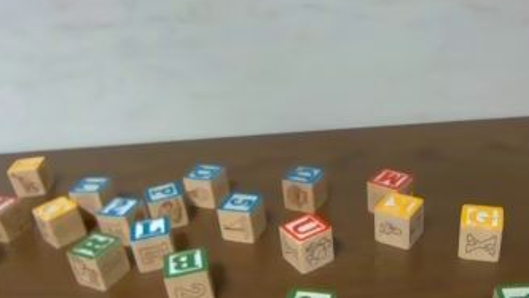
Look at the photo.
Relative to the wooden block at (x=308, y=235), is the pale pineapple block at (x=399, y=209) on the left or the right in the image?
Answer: right
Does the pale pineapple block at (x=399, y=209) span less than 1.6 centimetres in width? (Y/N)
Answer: N
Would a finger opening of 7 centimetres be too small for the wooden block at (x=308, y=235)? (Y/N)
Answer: N
